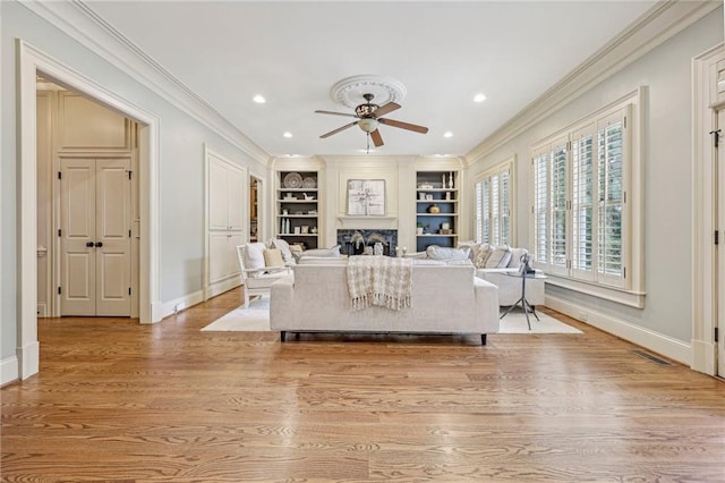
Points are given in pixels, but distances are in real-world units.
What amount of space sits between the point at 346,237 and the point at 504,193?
12.7 ft

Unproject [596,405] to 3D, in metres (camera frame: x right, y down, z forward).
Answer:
(1.44, 1.01, 2.18)

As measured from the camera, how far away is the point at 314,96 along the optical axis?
4641mm

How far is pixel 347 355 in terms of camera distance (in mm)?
3076

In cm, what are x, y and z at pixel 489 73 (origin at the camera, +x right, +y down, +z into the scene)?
(143, -189, 398)

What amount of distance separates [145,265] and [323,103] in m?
3.05

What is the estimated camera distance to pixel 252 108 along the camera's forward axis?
5.14 m

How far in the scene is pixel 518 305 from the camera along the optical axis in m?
4.95

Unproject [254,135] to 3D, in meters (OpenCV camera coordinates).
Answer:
(-2.03, -1.99, 6.66)

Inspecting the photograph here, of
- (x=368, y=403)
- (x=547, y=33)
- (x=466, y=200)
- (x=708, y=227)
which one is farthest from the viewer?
(x=466, y=200)

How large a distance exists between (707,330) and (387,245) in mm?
6393

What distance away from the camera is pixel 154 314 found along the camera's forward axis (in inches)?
165

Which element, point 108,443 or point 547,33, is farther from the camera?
point 547,33

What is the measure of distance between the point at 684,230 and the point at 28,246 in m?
5.01

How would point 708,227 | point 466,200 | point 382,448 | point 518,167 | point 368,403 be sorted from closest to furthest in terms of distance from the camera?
point 382,448
point 368,403
point 708,227
point 518,167
point 466,200

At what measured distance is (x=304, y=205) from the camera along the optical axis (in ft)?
30.7

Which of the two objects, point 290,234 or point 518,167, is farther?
point 290,234

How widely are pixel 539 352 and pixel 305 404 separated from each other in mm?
2183

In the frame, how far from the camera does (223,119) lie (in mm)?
5688

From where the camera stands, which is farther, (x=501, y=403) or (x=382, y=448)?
(x=501, y=403)

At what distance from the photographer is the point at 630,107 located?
3.34m

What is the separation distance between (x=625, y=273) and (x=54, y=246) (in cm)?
646

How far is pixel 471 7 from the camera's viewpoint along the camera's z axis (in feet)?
9.18
